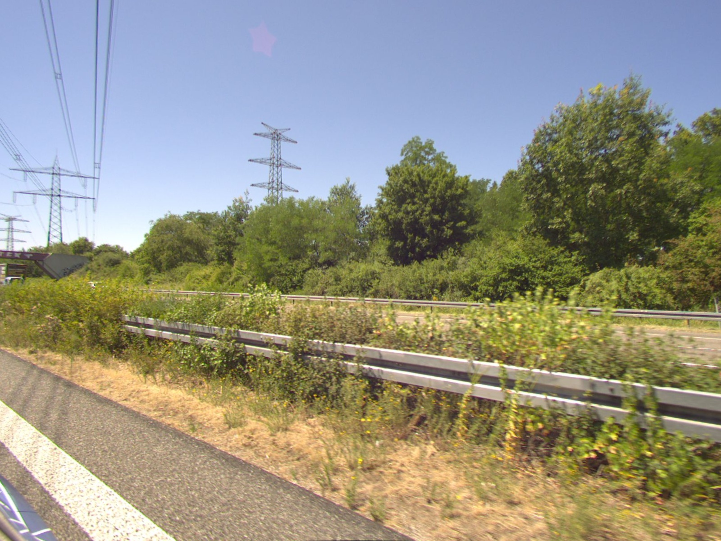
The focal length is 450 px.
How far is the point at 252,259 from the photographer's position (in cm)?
4054

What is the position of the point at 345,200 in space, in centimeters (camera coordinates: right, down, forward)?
(-125, -575, 3805)

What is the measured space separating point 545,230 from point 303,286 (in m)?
19.6

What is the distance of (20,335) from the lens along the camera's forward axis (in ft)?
36.5

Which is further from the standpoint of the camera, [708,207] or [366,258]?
[366,258]

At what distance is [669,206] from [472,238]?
12277mm

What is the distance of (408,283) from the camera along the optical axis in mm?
29836

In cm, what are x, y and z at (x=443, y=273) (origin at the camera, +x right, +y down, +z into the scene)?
(535, 17, 2904)

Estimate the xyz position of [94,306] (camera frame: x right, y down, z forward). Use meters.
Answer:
(-5.40, 0.72, 9.15)

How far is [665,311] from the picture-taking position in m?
21.0

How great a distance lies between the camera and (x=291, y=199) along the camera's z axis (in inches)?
1750

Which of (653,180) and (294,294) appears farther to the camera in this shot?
(294,294)

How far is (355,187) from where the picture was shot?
43747 mm

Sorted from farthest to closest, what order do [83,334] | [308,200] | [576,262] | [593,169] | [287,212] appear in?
[308,200] → [287,212] → [576,262] → [593,169] → [83,334]

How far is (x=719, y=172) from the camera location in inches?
1053

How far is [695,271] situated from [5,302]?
2673 cm

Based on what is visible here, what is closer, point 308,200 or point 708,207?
point 708,207

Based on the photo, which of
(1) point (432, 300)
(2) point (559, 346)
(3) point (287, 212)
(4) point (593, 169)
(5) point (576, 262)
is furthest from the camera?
(3) point (287, 212)

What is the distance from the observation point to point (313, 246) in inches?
1767

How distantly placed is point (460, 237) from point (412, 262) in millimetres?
3881

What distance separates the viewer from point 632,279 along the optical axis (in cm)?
2153

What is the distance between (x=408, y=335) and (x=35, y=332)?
932cm

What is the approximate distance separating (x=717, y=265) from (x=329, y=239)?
25092 mm
